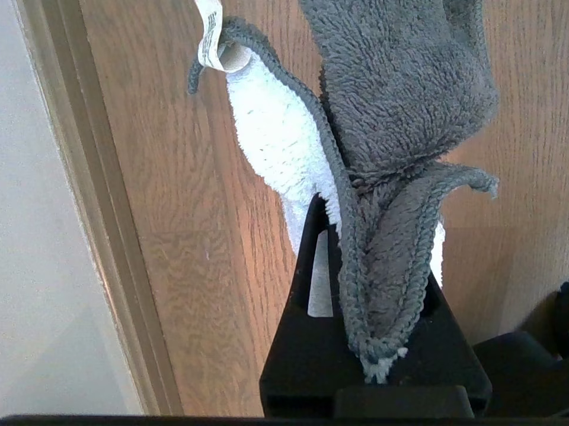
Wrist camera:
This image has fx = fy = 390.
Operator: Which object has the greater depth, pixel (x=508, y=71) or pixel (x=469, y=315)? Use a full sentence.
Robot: When pixel (x=508, y=71) and pixel (x=469, y=315) are compared by camera distance, the farther is pixel (x=469, y=315).
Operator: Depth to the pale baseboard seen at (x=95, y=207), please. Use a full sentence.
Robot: The pale baseboard seen at (x=95, y=207) is at a depth of 46.1 cm.
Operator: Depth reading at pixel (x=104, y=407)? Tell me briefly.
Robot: The image puts pixel (x=104, y=407) at a depth of 49.9 cm.
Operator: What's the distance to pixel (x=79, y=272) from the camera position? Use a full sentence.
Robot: Seen from the camera, pixel (x=79, y=272) lies at a depth of 44.6 cm.
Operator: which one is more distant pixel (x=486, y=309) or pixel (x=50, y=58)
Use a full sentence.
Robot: Checking pixel (x=486, y=309) against pixel (x=50, y=58), the farther from the camera turns out to be pixel (x=486, y=309).
